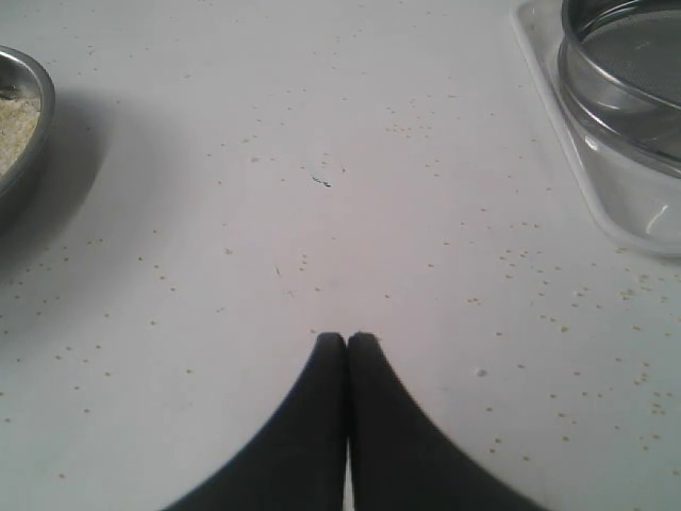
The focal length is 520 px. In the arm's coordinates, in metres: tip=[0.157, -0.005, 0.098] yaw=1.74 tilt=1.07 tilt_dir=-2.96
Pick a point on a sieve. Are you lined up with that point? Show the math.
Sieve: at (620, 47)
Where the gripper would land if lowered straight down: (349, 505)
Offset right in the image ≈ 0.202 m
Offset up in the image ≈ 0.300 m
Image right, in the arm's axes = (cos(yaw), sin(yaw)) = (cos(1.74), sin(1.74)) = (-0.168, 0.986)
Image up, in the arm's axes = (-sin(yaw), cos(yaw)) = (-0.986, -0.168)
Move = offset right · image right + offset up · image up = 0.202 · (-0.168, 0.986) + 0.300 · (-0.986, -0.168) = (-0.330, 0.149) m
Target = tip + move = (0.157, -0.005) + (-0.330, 0.149) = (-0.173, 0.144) m
Distance to move = √((-0.330)² + 0.149²) = 0.362 m
Lined up (within 0.02 m)? 0.362 ≥ 0.02, so no
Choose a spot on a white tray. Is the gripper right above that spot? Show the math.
White tray: at (632, 199)
Where the gripper would land if lowered straight down: (349, 505)
Offset right in the image ≈ 0.162 m
Offset up in the image ≈ 0.155 m
Image right, in the arm's axes = (cos(yaw), sin(yaw)) = (cos(1.74), sin(1.74)) = (-0.168, 0.986)
Image up, in the arm's axes = (-sin(yaw), cos(yaw)) = (-0.986, -0.168)
Move = offset right · image right + offset up · image up = 0.162 · (-0.168, 0.986) + 0.155 · (-0.986, -0.168) = (-0.180, 0.134) m
Target = tip + move = (0.157, -0.005) + (-0.180, 0.134) = (-0.023, 0.129) m
Distance to move = √((-0.180)² + 0.134²) = 0.224 m
Lined up (within 0.02 m)? 0.224 ≥ 0.02, so no
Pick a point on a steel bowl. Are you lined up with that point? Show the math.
Steel bowl: at (22, 73)
Where the gripper would land if lowered straight down: (349, 505)
Offset right in the image ≈ -0.219 m
Offset up in the image ≈ 0.265 m
Image right, in the arm's axes = (cos(yaw), sin(yaw)) = (cos(1.74), sin(1.74)) = (-0.168, 0.986)
Image up, in the arm's axes = (-sin(yaw), cos(yaw)) = (-0.986, -0.168)
Move = offset right · image right + offset up · image up = -0.219 · (-0.168, 0.986) + 0.265 · (-0.986, -0.168) = (-0.224, -0.260) m
Target = tip + move = (0.157, -0.005) + (-0.224, -0.260) = (-0.067, -0.265) m
Distance to move = √((-0.224)² + (-0.260)²) = 0.343 m
Lined up (within 0.02 m)? 0.343 ≥ 0.02, so no
